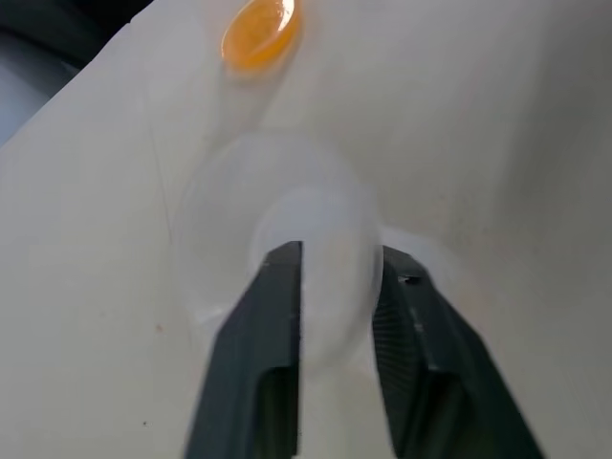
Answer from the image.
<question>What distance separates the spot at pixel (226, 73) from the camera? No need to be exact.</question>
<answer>43 centimeters</answer>
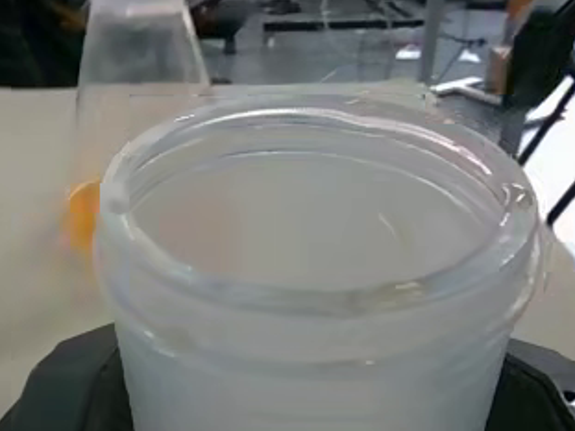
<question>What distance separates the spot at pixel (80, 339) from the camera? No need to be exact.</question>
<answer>8 centimeters</answer>
